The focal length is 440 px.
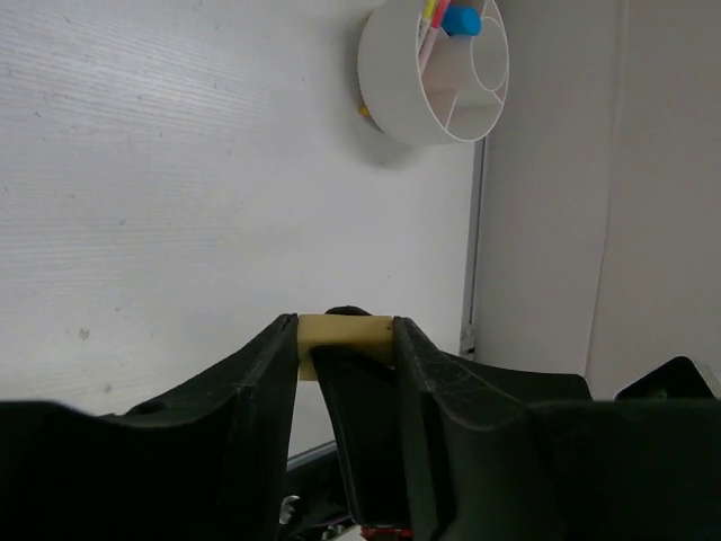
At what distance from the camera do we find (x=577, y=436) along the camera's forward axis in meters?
0.032

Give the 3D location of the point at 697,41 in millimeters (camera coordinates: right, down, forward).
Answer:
(377, -266, 494)

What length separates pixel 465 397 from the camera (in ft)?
0.261

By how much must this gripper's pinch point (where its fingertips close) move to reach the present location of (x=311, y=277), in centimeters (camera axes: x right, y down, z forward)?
(-4.7, -1.5, 29.4)

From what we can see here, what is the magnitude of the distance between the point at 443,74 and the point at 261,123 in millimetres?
172

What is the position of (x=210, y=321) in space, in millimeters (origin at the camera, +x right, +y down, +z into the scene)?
(-131, 38, 376)

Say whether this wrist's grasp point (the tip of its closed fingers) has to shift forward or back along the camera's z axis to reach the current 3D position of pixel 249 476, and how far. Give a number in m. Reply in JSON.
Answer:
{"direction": "back", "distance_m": 0.066}

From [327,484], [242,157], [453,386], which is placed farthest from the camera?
[327,484]

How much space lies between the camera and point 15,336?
0.285 metres

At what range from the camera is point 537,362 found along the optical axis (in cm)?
65.5

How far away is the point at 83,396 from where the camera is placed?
1.041 feet

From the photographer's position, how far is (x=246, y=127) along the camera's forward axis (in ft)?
1.227

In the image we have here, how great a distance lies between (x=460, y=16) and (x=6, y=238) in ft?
1.213

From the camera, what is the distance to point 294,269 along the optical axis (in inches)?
16.86

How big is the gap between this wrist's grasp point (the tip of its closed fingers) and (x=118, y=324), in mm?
251

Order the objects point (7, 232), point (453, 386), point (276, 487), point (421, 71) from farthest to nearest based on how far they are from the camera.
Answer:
point (421, 71)
point (7, 232)
point (276, 487)
point (453, 386)

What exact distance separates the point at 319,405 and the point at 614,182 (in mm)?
464

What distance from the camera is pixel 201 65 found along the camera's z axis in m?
0.341

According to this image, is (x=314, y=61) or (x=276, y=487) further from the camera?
(x=314, y=61)

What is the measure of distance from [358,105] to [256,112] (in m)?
0.121

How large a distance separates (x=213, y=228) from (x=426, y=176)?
280 mm

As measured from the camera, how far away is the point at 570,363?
624 mm

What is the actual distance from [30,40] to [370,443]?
1.026ft

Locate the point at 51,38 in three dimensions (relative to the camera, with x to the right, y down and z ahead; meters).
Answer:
(-0.198, -0.150, 0.276)

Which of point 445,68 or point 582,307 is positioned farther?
point 582,307

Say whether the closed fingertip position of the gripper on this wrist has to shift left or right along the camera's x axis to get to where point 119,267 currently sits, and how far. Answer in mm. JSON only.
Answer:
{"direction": "left", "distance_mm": 173}
